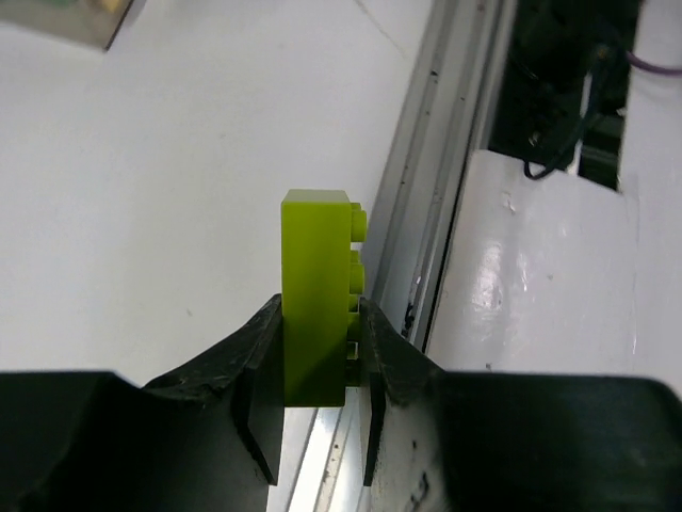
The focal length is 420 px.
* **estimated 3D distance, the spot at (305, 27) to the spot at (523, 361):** 33.7 centimeters
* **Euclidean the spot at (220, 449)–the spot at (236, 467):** 1.3 centimeters
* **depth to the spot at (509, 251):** 32.6 centimeters
